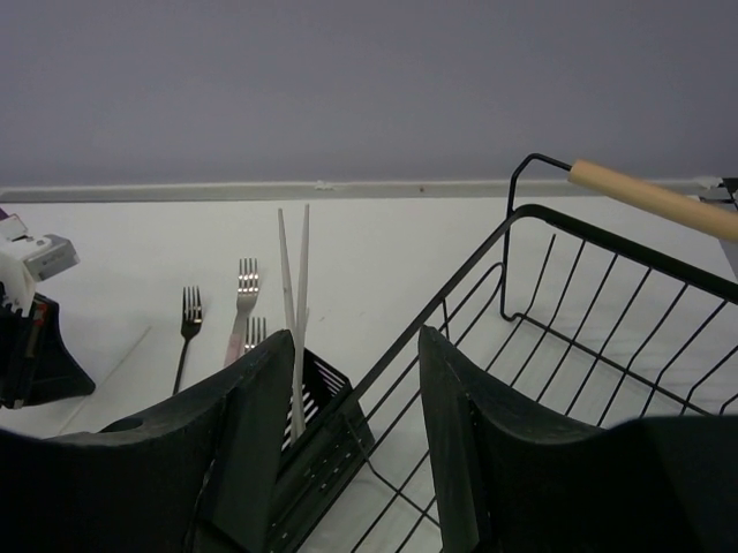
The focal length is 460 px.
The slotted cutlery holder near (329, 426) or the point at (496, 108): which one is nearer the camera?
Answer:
The slotted cutlery holder near (329, 426)
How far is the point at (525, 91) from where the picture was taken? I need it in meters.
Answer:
About 0.524 m
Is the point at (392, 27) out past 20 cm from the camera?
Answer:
Yes
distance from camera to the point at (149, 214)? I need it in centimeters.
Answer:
About 65.1 cm
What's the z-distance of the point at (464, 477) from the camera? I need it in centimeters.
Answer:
About 7.7 cm
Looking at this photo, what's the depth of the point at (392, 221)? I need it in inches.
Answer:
About 23.4 in
